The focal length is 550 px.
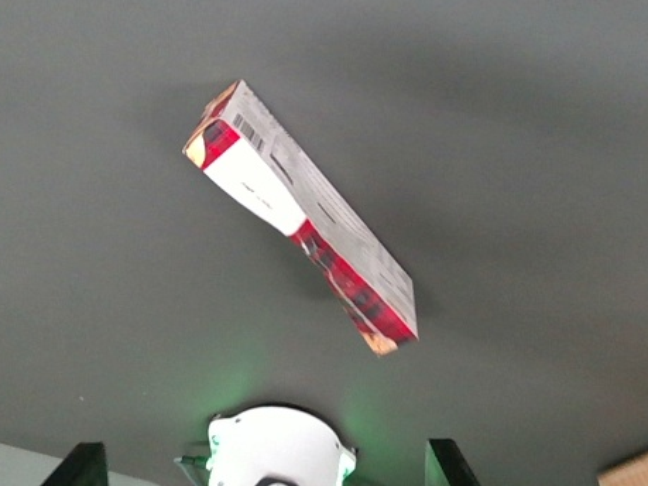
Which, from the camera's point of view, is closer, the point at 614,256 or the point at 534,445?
the point at 614,256

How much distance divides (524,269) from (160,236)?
0.343 m

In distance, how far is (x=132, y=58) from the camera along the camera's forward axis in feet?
1.406

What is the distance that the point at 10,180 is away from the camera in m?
0.506

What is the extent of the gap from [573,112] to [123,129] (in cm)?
36.0

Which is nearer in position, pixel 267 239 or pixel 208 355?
pixel 267 239

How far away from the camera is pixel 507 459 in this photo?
664 millimetres

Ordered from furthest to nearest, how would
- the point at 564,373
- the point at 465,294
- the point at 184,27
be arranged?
the point at 564,373 > the point at 465,294 > the point at 184,27

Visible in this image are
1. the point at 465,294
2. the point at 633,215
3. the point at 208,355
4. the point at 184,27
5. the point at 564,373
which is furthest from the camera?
the point at 208,355

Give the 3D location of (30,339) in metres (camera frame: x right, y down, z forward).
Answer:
(-0.350, 0.115, 0.633)

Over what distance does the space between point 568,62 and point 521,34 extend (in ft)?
0.133

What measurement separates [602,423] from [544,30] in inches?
17.26

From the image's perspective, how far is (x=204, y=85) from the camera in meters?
0.436

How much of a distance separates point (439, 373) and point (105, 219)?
0.381 metres

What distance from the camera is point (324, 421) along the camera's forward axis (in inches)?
26.03

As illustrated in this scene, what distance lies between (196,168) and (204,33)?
0.378ft

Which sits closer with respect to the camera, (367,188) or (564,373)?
(367,188)

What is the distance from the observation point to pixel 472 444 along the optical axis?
654 mm

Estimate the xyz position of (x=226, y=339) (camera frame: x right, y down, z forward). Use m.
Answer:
(-0.108, 0.107, 0.597)

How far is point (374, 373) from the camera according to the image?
0.602 m

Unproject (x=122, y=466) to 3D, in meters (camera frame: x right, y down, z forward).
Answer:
(-0.295, 0.327, 0.772)

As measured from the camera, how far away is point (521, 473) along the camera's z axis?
2.222 ft

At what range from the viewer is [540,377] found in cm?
57.8
